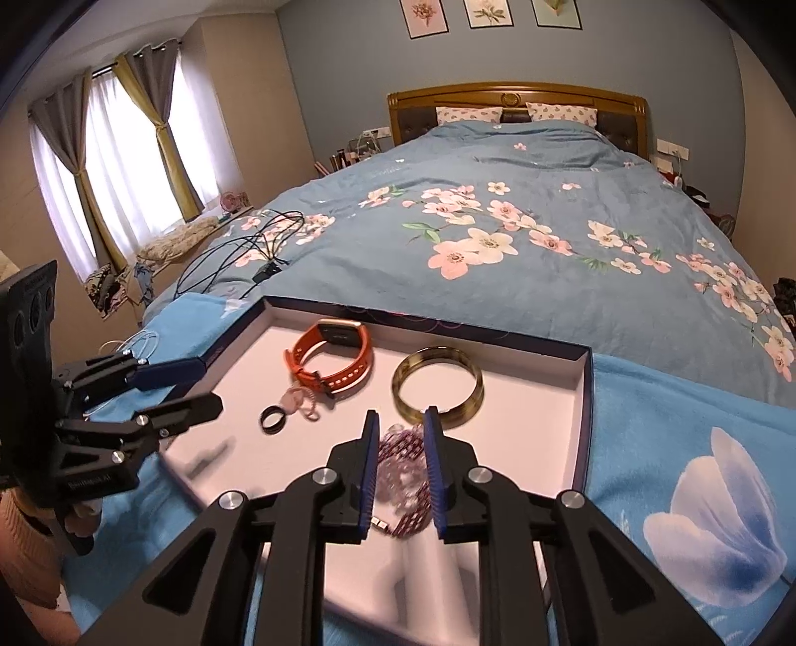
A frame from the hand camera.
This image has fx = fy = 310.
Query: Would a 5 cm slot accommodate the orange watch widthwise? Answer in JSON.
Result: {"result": false}
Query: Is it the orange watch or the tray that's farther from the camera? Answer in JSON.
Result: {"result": "orange watch"}
